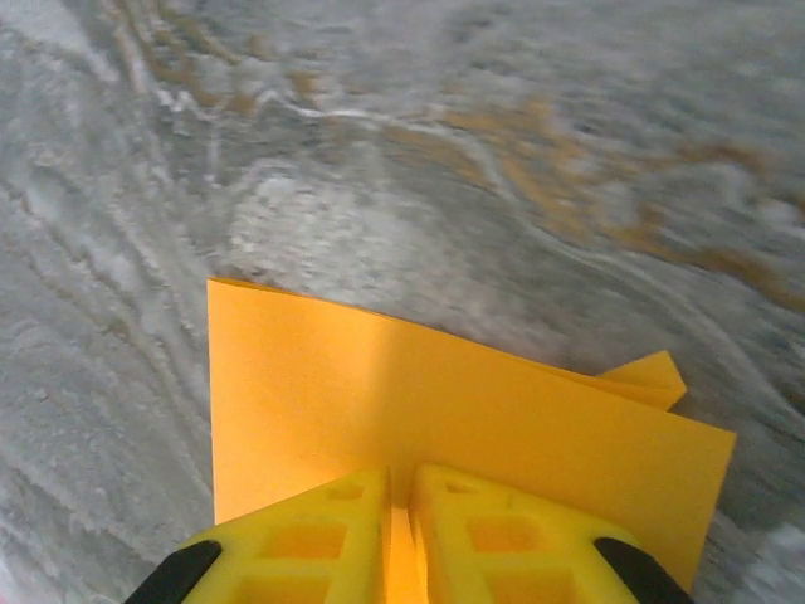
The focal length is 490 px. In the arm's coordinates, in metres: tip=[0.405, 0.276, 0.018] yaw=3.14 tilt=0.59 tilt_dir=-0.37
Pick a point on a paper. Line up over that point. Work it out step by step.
Paper: pixel (328, 390)
Where the gripper would land: (409, 488)
Gap right in the image ≈ -0.017 m
Gap up in the image ≈ 0.018 m
Image right, in the arm's axes = (cos(yaw), sin(yaw)) = (cos(3.14), sin(3.14)) = (-1.000, 0.002)
Image up, in the arm's axes = (-sin(yaw), cos(yaw)) = (-0.002, -1.000)
Move = gap right · image right + gap up · image up = -0.017 · (-1.000, 0.002) + 0.018 · (-0.002, -1.000) = (0.017, -0.018) m
New position = tip + move = (0.405, 0.276) + (0.017, -0.018) = (0.422, 0.258) m
Length of the move = √(0.017² + (-0.018)²) = 0.025 m
Lined up already (within 0.02 m)? 0.025 ≥ 0.02, so no
